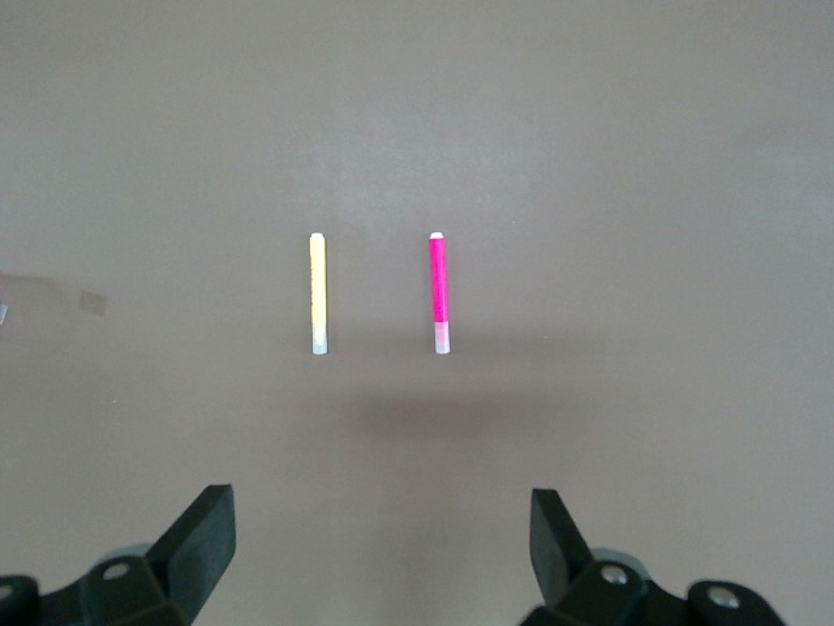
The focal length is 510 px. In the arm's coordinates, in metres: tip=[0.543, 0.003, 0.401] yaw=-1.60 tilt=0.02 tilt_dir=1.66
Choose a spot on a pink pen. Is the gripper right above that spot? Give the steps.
Pink pen: pixel (435, 241)
Spot straight below the gripper: (413, 325)
Offset right in the picture ≈ 0.025 m
Offset up in the picture ≈ 0.093 m
Picture right, in the arm's axes = (cos(yaw), sin(yaw)) = (cos(-1.60), sin(-1.60)) = (-0.029, -1.000)
Picture up, in the arm's axes = (-sin(yaw), cos(yaw)) = (1.000, -0.029)
Move = offset right × picture right + offset up × picture up = 0.025 × (-0.029, -1.000) + 0.093 × (1.000, -0.029) = (0.092, -0.028) m
Target = tip + move = (0.543, 0.003) + (0.092, -0.028) = (0.635, -0.025) m
Distance to move = √(0.092² + (-0.028)²) = 0.096 m
Lined up (within 0.02 m)? 0.096 ≥ 0.02, so no
